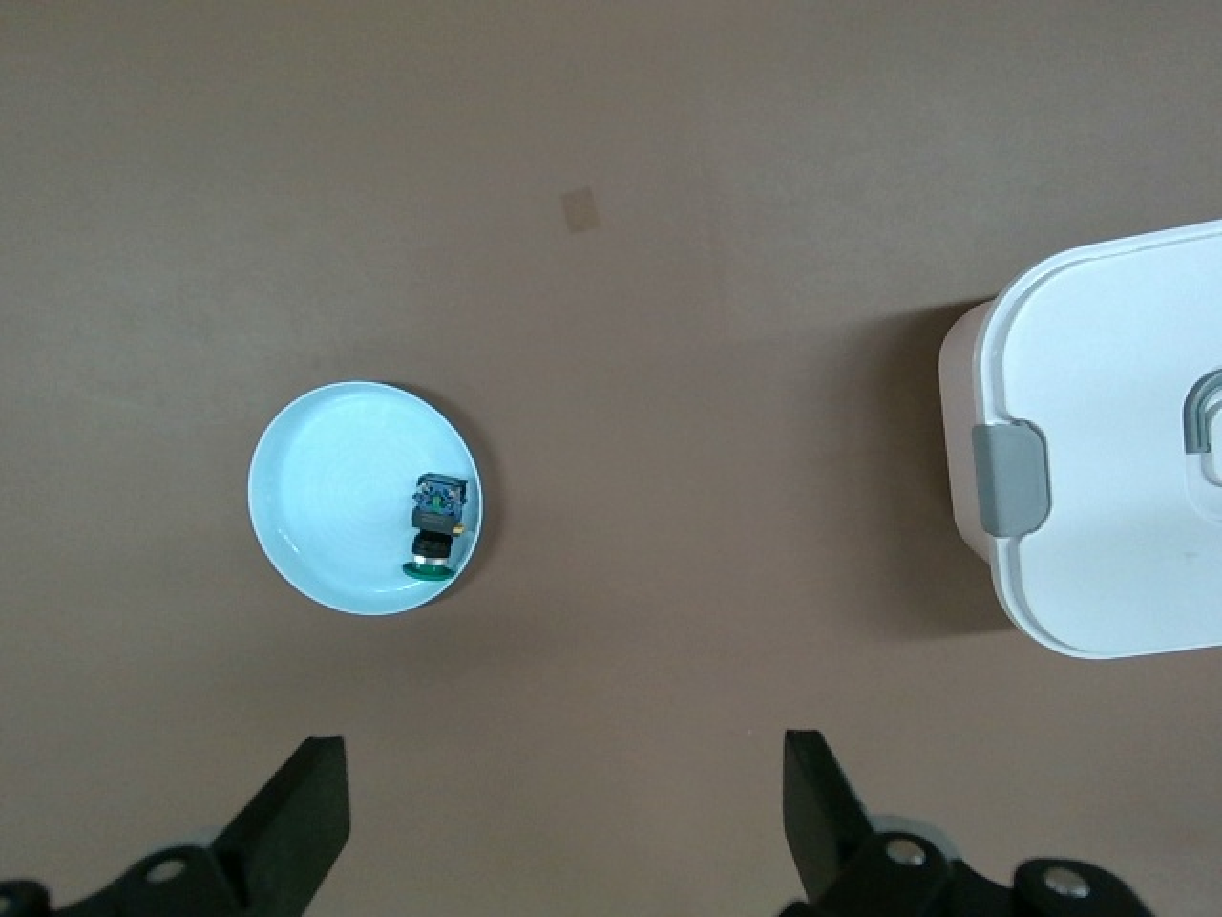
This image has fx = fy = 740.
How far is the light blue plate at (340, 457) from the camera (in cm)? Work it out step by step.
True size ≈ 18.3 cm
Edges: (364, 383), (364, 614)
Size in the image = 614 − 383 = 231 px
Depth = focal length × true size ÷ size in the image = 740 × 18.3 ÷ 231 = 58.6 cm
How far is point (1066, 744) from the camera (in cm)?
59.1
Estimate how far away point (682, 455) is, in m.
0.57
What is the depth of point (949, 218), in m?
0.53
